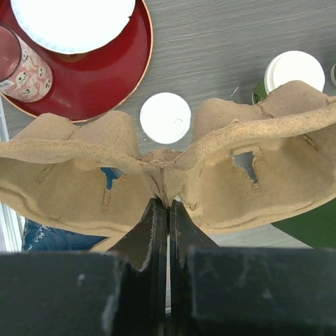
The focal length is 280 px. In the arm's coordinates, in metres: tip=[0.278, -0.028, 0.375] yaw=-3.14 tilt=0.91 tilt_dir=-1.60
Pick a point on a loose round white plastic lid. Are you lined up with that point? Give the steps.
Loose round white plastic lid: at (166, 117)
Spot straight below the gripper: (160, 186)
Offset right in the picture ≈ 0.009 m
Offset up in the picture ≈ 0.120 m
Picture right, in the arm's axes = (cos(yaw), sin(yaw)) = (cos(-3.14), sin(-3.14)) = (-1.000, -0.002)
Picture up, in the arm's axes = (-sin(yaw), cos(yaw)) = (0.002, -1.000)
Move = offset right × picture right + offset up × picture up = 0.009 × (-1.000, -0.002) + 0.120 × (0.002, -1.000) = (-0.009, -0.120) m
Goal = tip + move = (0.278, -0.028) + (-0.009, -0.120) = (0.269, -0.148) m
Length of the move = √((-0.009)² + (-0.120)²) = 0.120 m
Lined up (within 0.02 m)? 0.120 ≥ 0.02, so no
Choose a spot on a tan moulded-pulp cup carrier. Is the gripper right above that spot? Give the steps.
Tan moulded-pulp cup carrier: at (277, 169)
Spot straight below the gripper: (160, 186)
Offset right in the picture ≈ 0.070 m
Offset up in the picture ≈ 0.020 m
Picture right, in the arm's axes = (cos(yaw), sin(yaw)) = (cos(-3.14), sin(-3.14)) = (-1.000, -0.002)
Picture up, in the arm's axes = (-sin(yaw), cos(yaw)) = (0.002, -1.000)
Move = offset right × picture right + offset up × picture up = 0.070 × (-1.000, -0.002) + 0.020 × (0.002, -1.000) = (-0.070, -0.020) m
Goal = tip + move = (0.278, -0.028) + (-0.070, -0.020) = (0.208, -0.048) m
Length of the move = √((-0.070)² + (-0.020)²) = 0.073 m
Lined up (within 0.02 m)? 0.073 ≥ 0.02, so no
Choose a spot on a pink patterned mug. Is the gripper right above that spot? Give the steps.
Pink patterned mug: at (0, 59)
Spot straight below the gripper: (160, 186)
Offset right in the picture ≈ -0.227 m
Offset up in the picture ≈ 0.181 m
Picture right, in the arm's axes = (cos(yaw), sin(yaw)) = (cos(-3.14), sin(-3.14)) = (-1.000, -0.002)
Picture up, in the arm's axes = (-sin(yaw), cos(yaw)) = (0.002, -1.000)
Move = offset right × picture right + offset up × picture up = -0.227 × (-1.000, -0.002) + 0.181 × (0.002, -1.000) = (0.227, -0.181) m
Goal = tip + move = (0.278, -0.028) + (0.227, -0.181) = (0.505, -0.209) m
Length of the move = √(0.227² + (-0.181)²) = 0.290 m
Lined up (within 0.02 m)? 0.290 ≥ 0.02, so no
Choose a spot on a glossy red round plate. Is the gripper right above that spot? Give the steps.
Glossy red round plate: at (110, 77)
Spot straight below the gripper: (160, 186)
Offset right in the picture ≈ -0.094 m
Offset up in the picture ≈ 0.197 m
Picture right, in the arm's axes = (cos(yaw), sin(yaw)) = (cos(-3.14), sin(-3.14)) = (-1.000, -0.002)
Picture up, in the arm's axes = (-sin(yaw), cos(yaw)) = (0.002, -1.000)
Move = offset right × picture right + offset up × picture up = -0.094 × (-1.000, -0.002) + 0.197 × (0.002, -1.000) = (0.094, -0.197) m
Goal = tip + move = (0.278, -0.028) + (0.094, -0.197) = (0.372, -0.225) m
Length of the move = √(0.094² + (-0.197)²) = 0.218 m
Lined up (within 0.02 m)? 0.218 ≥ 0.02, so no
